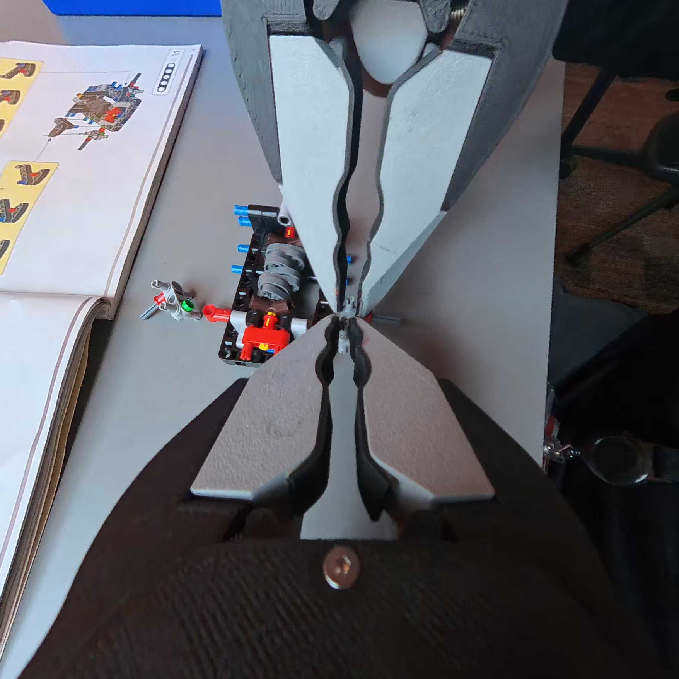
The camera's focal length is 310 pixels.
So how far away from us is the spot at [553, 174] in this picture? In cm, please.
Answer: About 22.0 cm from the camera.
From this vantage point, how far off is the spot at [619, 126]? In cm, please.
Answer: Approximately 114.6 cm.
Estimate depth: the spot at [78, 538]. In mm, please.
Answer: About 150 mm from the camera.
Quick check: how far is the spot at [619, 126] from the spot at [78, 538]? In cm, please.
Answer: 175.6 cm
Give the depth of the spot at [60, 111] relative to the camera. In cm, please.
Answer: That's 26.7 cm.
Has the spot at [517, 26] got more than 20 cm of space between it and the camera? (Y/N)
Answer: N.
